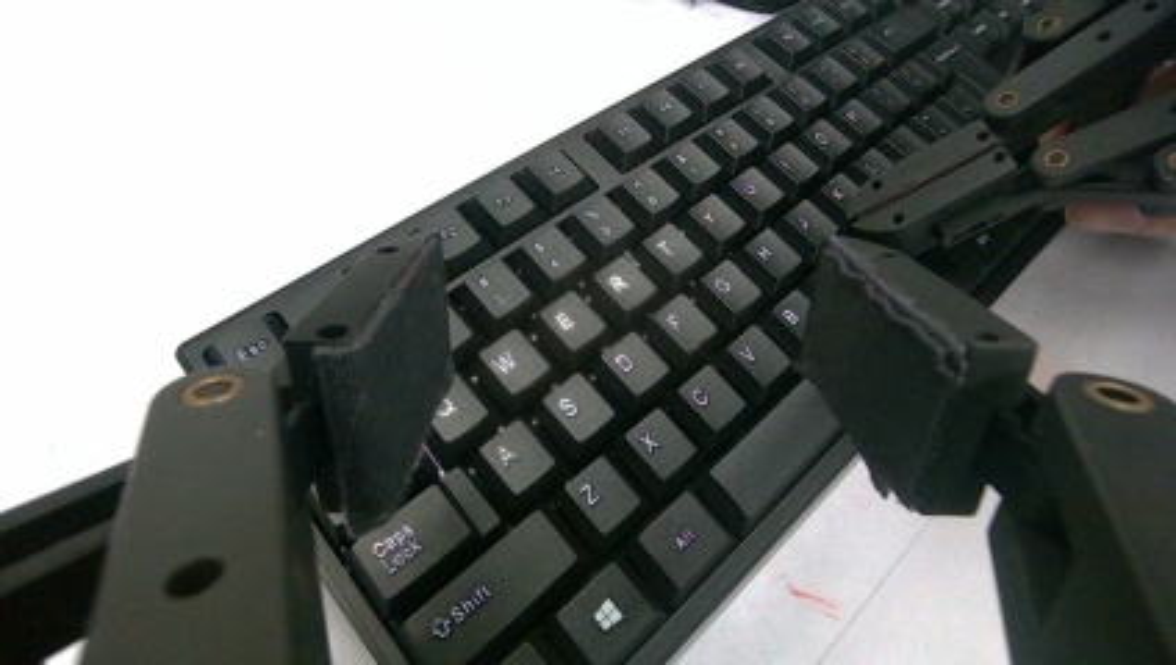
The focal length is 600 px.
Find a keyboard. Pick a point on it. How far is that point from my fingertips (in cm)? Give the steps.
Where the fingertips would meet: pixel (614, 306), depth ≈ 10.8 cm
Keyboard: pixel (639, 447), depth ≈ 14.3 cm
Forward = object depth − fingertip depth = 14.3 − 10.8 = 3.5 cm
Right of the fingertips ≈ 0.7 cm
Down from the fingertips ≈ 3.2 cm
Distance = √(forward² + right² + down²) = √(3.5² + 0.7² + 3.2²) = 4.8 cm
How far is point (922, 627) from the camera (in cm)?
15.0
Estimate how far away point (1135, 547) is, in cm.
5.2
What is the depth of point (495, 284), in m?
0.158
